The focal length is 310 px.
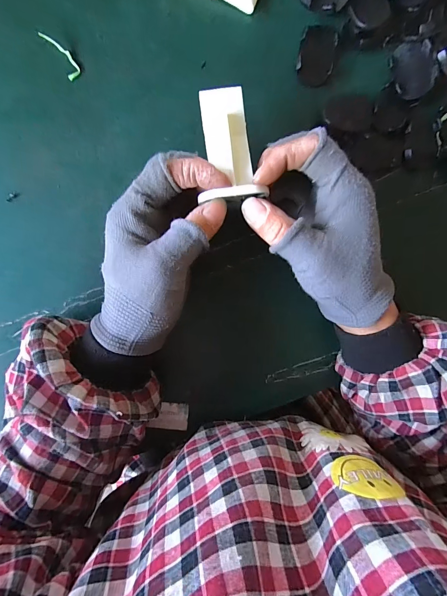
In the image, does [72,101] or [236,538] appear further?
[72,101]

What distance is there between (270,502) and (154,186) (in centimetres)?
19.6

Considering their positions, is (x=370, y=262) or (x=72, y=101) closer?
(x=370, y=262)

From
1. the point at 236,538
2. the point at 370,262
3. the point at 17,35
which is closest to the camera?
the point at 236,538

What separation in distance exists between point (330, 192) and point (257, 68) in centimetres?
13.9

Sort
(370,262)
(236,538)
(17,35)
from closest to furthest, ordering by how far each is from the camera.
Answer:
1. (236,538)
2. (370,262)
3. (17,35)

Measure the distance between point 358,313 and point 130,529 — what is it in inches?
7.99

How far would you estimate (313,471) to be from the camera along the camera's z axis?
0.20m

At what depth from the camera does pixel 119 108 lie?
0.837 ft

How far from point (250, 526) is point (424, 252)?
0.26 metres

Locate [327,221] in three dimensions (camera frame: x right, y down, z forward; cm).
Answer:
(6.7, -5.0, 20.1)

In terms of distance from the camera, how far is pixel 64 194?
26.0 centimetres

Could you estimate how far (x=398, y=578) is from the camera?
0.390ft

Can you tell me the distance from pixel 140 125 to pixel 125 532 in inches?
11.55

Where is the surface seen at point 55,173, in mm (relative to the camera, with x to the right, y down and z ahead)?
(-139, -103, 258)

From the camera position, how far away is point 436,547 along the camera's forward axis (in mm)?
128

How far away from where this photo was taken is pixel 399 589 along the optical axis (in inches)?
4.55

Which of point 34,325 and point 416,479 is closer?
point 34,325

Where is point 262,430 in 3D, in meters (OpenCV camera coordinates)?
(0.029, 0.098, 0.231)

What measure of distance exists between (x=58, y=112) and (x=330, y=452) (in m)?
0.33

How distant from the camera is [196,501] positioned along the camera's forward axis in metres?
0.18

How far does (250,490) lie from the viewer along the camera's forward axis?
175 millimetres

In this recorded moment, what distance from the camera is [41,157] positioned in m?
0.26
